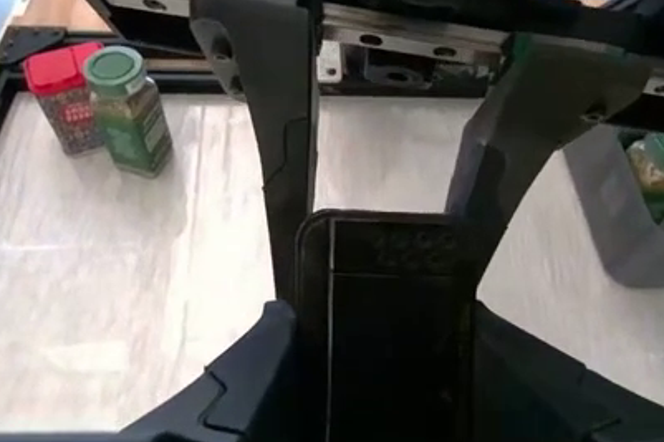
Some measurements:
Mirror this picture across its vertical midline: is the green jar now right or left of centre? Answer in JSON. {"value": "right"}
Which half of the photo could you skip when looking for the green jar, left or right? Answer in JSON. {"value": "right"}
